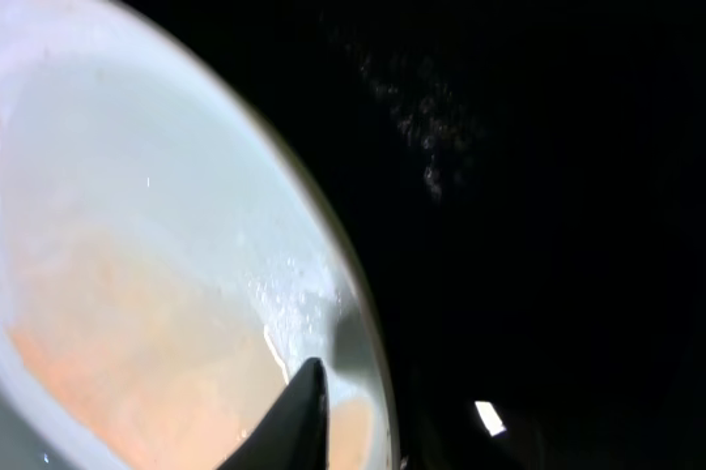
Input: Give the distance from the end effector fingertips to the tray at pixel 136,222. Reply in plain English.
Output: The tray at pixel 136,222 sits 3.0 inches from the gripper's fingertips.
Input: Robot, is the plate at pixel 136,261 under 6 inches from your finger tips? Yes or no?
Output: yes
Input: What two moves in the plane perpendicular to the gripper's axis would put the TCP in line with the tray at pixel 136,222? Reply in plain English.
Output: To line the gripper up with the tray at pixel 136,222 in its own frame, it should move 2.4 inches to the left and 1.0 inches up.
